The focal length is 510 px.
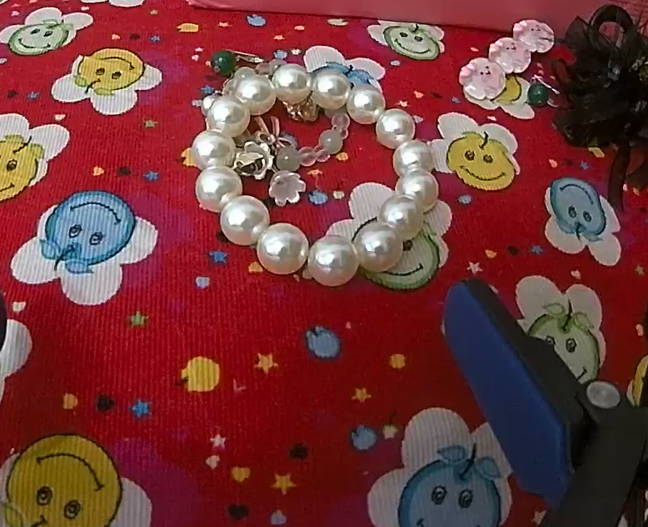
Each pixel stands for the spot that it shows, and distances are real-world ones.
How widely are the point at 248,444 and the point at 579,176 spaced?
0.150 m

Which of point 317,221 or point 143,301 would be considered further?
point 317,221

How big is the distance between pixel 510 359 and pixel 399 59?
0.492 ft

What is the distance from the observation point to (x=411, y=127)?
165 millimetres

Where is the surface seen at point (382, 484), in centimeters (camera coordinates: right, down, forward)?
(1.5, 5.1, 11.0)

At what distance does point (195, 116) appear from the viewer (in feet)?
0.540

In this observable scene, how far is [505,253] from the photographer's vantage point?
151mm

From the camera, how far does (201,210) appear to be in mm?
143

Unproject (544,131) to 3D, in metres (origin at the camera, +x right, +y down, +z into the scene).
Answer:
(0.091, -0.048, 0.190)

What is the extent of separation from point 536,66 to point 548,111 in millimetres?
34

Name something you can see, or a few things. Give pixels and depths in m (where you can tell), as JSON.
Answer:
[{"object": "clip", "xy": [620, 87], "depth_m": 0.163}, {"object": "pearl bracelet", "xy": [316, 170]}, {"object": "cloth", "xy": [104, 445], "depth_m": 0.103}]

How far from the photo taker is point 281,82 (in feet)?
0.545

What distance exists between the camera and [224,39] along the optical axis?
188 mm

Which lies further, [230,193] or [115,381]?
[230,193]

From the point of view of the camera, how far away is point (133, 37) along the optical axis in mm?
180

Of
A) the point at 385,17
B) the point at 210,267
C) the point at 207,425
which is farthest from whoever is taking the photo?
the point at 385,17

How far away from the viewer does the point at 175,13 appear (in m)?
0.194

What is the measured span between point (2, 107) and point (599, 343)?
211 mm
